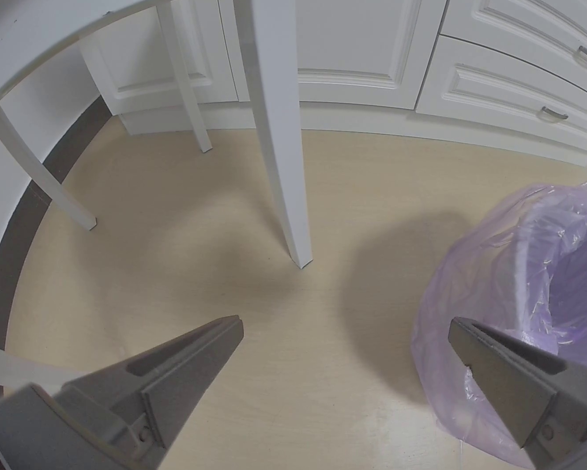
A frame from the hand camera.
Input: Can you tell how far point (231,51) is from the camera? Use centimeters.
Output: 36.6 centimetres.
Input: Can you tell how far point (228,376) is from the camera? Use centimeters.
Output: 30.4 centimetres.
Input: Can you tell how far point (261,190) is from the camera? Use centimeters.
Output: 45.3 centimetres.
